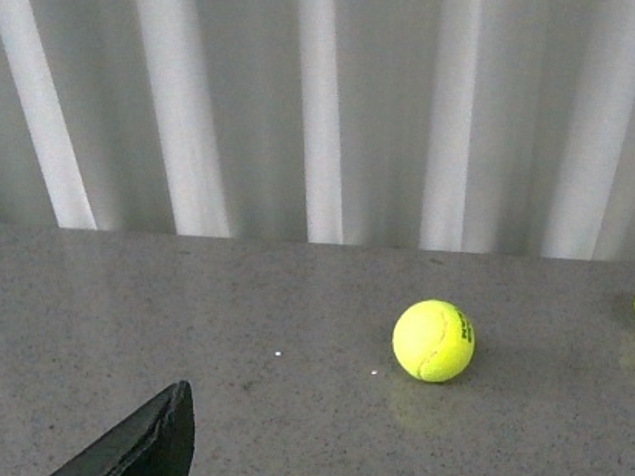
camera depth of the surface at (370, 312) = 604 mm
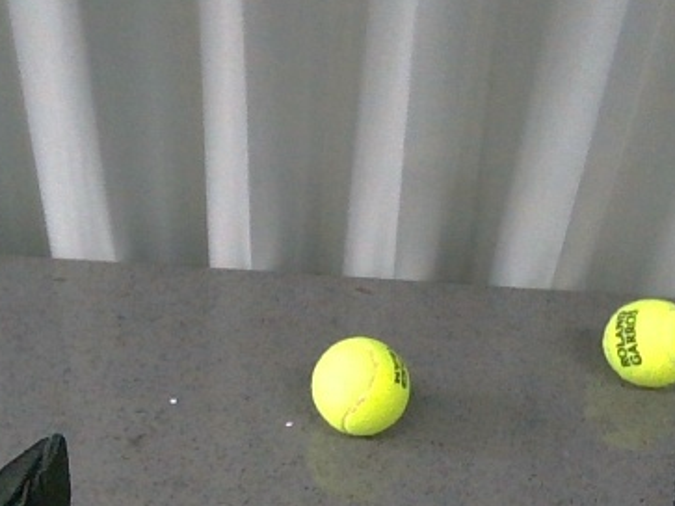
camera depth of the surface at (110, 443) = 489 mm
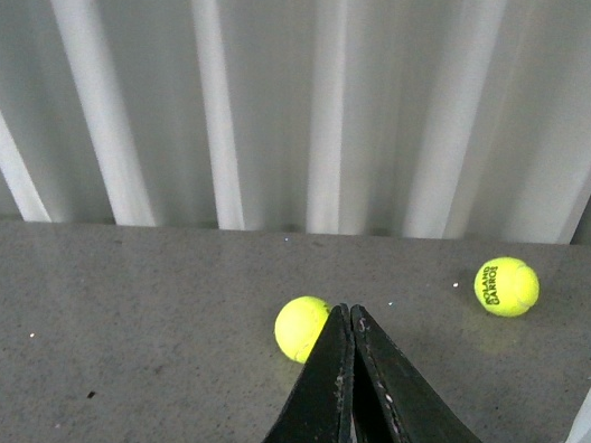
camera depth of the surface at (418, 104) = 558 mm
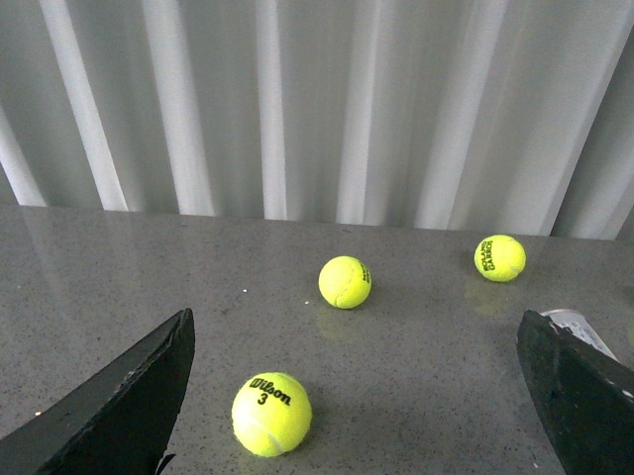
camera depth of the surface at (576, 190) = 692 mm
